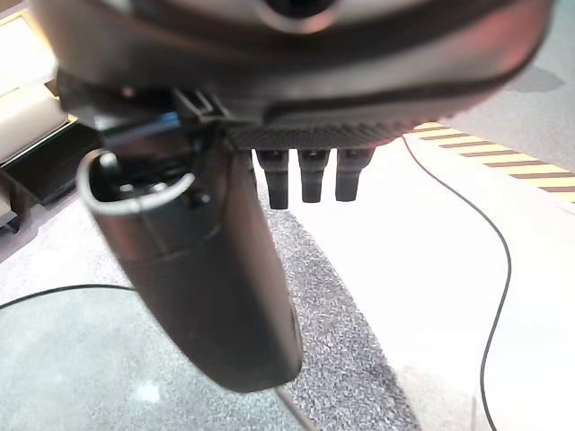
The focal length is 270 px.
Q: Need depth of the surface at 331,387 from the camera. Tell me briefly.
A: Around 37.2 centimeters.
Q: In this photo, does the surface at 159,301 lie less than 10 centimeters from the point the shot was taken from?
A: Yes
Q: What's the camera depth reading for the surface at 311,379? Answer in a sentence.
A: The depth is 38.4 centimeters.
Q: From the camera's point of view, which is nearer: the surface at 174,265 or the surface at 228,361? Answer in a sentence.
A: It's the surface at 174,265.
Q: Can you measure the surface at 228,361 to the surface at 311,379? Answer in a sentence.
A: I'd say 34.8 centimeters.
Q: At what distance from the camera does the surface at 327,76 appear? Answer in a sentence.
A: I'd say 4.8 centimeters.
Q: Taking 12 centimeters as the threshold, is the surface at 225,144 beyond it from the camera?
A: No
